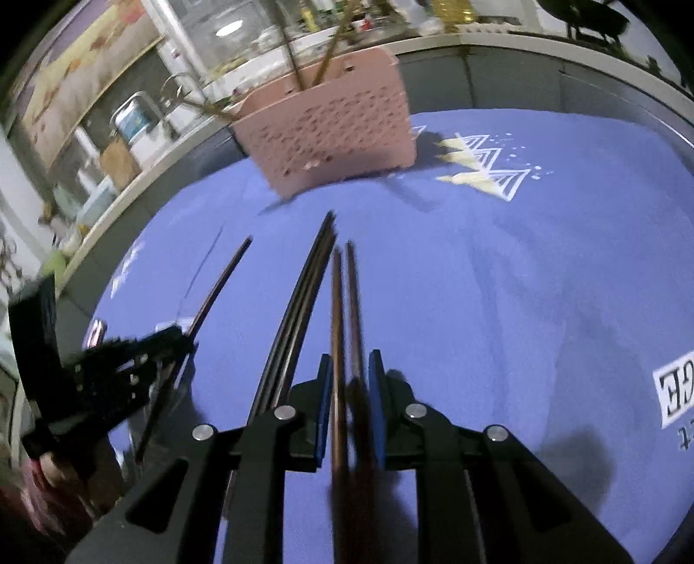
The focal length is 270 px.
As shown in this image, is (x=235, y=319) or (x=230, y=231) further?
(x=230, y=231)

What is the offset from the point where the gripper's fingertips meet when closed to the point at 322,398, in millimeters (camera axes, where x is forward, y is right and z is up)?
(-40, -10, 1)

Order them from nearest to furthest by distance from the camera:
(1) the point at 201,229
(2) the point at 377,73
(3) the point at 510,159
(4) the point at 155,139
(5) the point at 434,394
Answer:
(5) the point at 434,394 < (2) the point at 377,73 < (3) the point at 510,159 < (1) the point at 201,229 < (4) the point at 155,139

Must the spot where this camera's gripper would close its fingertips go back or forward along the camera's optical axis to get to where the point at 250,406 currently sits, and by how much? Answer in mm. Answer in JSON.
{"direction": "forward", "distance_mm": 24}

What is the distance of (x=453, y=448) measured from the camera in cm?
6.0

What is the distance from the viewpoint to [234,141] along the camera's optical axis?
609 millimetres

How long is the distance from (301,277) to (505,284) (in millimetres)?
137

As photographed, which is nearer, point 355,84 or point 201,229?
point 355,84

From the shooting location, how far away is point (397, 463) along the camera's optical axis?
0.065 metres

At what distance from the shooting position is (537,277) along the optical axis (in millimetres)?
130

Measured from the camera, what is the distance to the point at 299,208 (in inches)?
9.84

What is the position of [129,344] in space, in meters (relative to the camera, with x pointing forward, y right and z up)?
(0.170, -0.190, -0.041)

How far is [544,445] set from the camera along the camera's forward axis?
0.279 feet

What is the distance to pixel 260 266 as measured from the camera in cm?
22.3

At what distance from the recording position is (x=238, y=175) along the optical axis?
1.300 ft

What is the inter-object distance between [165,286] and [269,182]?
0.185 metres

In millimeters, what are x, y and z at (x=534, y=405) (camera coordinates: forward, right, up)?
(97, 89, -52)

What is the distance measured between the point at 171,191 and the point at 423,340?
33.77 inches

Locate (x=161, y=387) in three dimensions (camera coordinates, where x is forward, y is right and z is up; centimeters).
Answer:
(18.7, -16.9, -8.2)

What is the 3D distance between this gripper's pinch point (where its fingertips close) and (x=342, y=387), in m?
0.017

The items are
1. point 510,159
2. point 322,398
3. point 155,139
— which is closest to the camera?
point 322,398

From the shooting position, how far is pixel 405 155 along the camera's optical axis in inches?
8.84

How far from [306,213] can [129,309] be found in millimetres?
307

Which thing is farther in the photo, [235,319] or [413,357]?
[235,319]

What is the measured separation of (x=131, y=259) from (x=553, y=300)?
0.641m

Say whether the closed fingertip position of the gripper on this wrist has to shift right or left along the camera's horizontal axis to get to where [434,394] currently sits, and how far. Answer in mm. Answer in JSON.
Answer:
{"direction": "right", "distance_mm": 41}

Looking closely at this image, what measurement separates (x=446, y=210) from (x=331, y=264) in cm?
9.5
